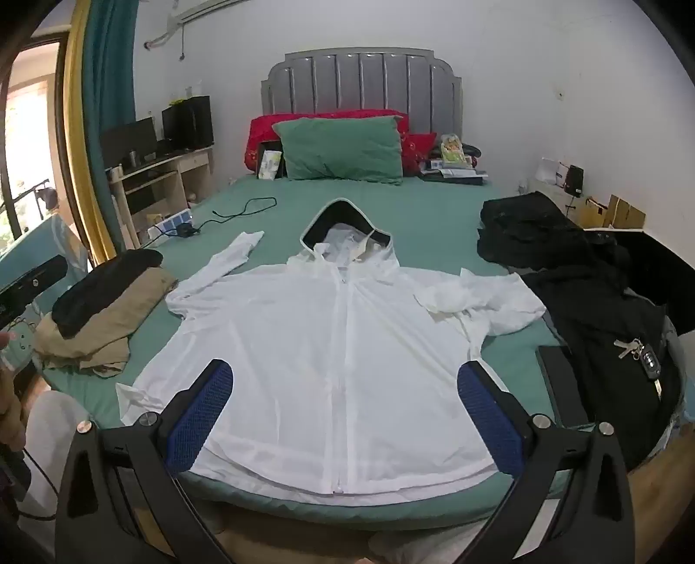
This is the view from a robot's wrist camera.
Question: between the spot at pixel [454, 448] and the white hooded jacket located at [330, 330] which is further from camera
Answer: white hooded jacket located at [330, 330]

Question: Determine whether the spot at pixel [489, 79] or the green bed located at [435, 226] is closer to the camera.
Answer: green bed located at [435, 226]

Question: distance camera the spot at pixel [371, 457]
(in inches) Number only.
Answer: 9.8

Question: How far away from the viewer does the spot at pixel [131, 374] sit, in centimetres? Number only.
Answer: 33.0

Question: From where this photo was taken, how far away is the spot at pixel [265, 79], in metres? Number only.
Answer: 1.486

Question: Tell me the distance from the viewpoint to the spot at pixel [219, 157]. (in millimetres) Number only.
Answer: 1872

